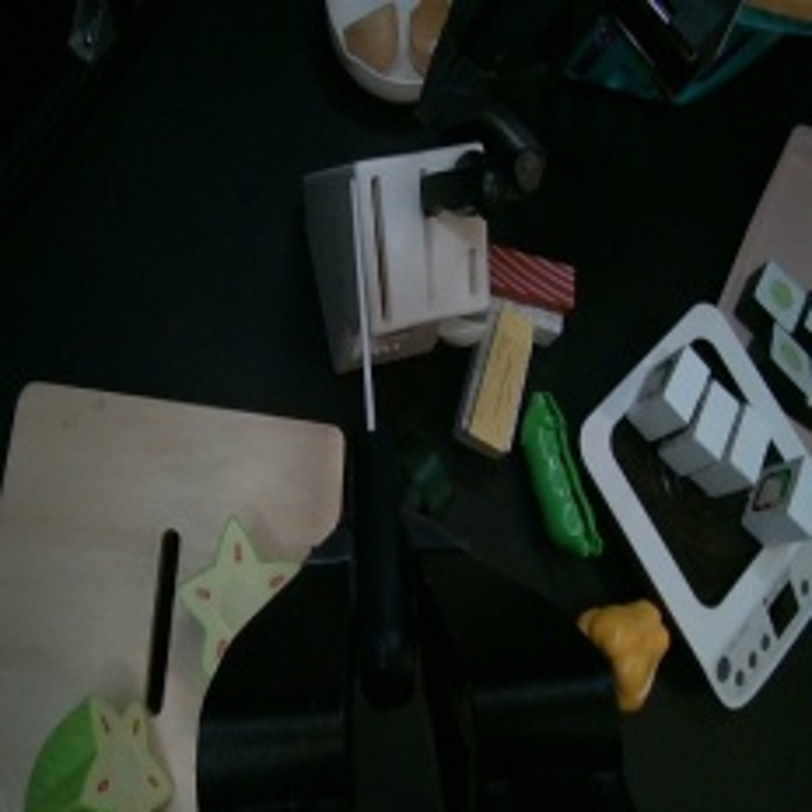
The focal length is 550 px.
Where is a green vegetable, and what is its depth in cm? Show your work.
Location: (551, 474)
Edges: (530, 484), (580, 469)
Span in the image = √((580 − 530)² + (484 − 469)²) = 52 px
Physical span ≈ 3.3 cm
Distance = focal length × physical span / span in the image = 550 × 3.3 / 52 = 34.9 cm
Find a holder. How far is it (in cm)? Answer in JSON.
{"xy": [404, 239], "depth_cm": 26.4}
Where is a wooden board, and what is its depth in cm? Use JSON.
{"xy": [127, 526], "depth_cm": 22.9}
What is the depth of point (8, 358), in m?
0.33
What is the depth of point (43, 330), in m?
0.34
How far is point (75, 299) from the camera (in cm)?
34.1
